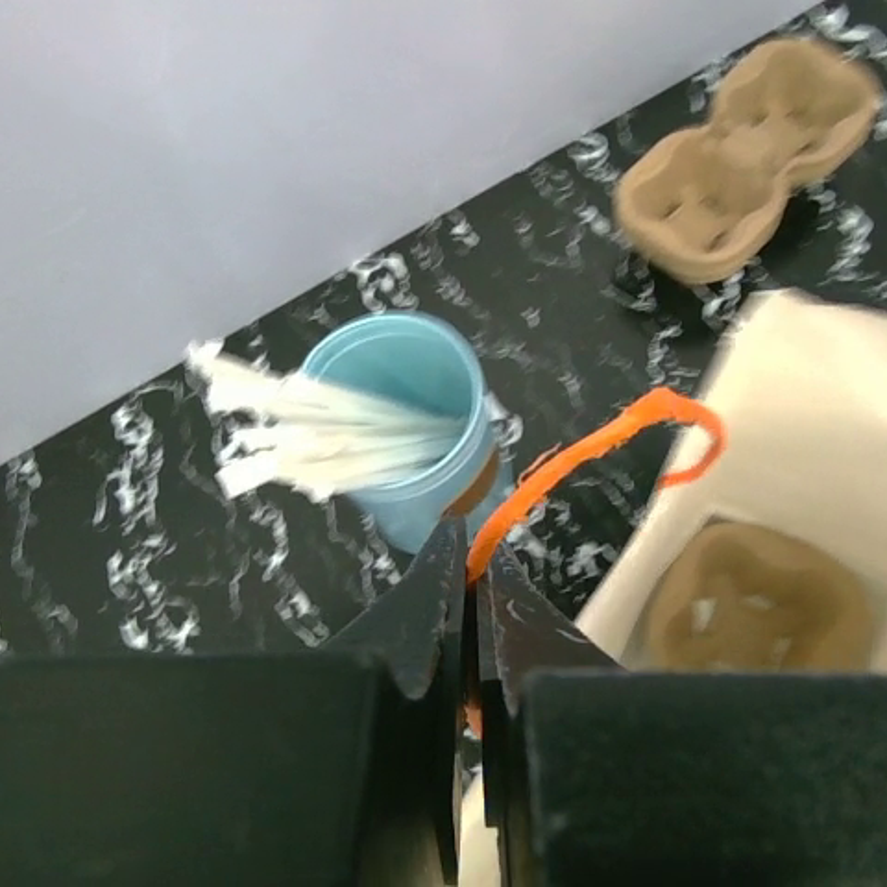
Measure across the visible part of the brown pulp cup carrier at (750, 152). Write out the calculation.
Actual span ≈ 21.8 cm
Edges: (646, 258), (844, 59)
Span in pixels = √((844 - 646)² + (258 - 59)²) = 281 px
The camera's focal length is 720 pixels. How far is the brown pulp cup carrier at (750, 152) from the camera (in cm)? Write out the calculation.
Depth = focal length · actual span / span in pixels = 720 · 21.8 / 281 = 55.9 cm
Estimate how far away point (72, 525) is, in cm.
56.3
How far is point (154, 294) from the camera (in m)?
0.527
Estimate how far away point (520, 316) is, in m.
0.576
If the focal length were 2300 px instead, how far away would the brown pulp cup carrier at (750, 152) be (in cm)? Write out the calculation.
Depth = focal length · actual span / span in pixels = 2300 · 21.8 / 281 = 178.4 cm
